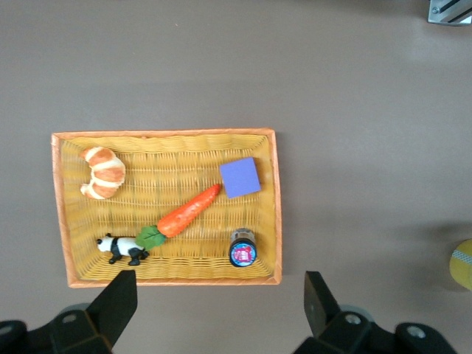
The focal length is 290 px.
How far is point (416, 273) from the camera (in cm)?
58.9
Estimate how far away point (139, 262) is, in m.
0.552
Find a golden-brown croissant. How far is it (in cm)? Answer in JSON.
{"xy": [102, 172], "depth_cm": 50.8}
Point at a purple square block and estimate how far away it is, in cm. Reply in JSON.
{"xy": [240, 177], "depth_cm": 50.1}
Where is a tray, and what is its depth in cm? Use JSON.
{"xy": [166, 150], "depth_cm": 54.5}
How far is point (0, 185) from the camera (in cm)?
56.4
